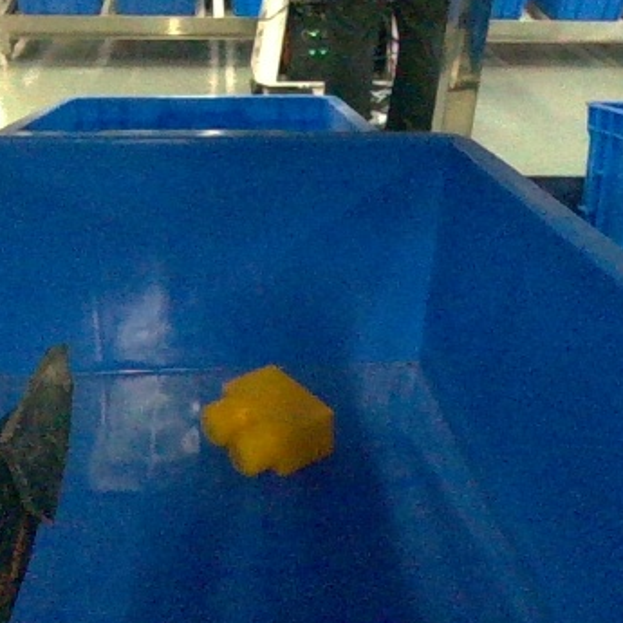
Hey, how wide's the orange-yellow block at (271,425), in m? 0.070
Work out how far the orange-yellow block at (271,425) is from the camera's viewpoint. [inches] 16.3
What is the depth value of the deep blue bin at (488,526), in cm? 38.1
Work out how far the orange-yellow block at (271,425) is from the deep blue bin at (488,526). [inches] 5.1
